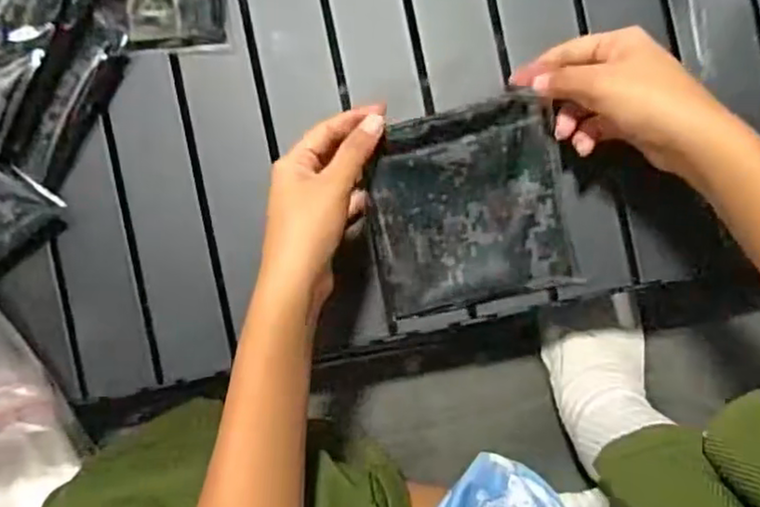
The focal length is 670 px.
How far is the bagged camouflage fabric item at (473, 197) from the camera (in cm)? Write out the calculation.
Opposite edges: (442, 112), (490, 304)
Actual span ~ 13.4 cm
Span in the image = sqrt((490 - 442)**2 + (304 - 112)**2) = 198 px
Depth = focal length * actual span / span in the image = 670 * 13.4 / 198 = 45.3 cm
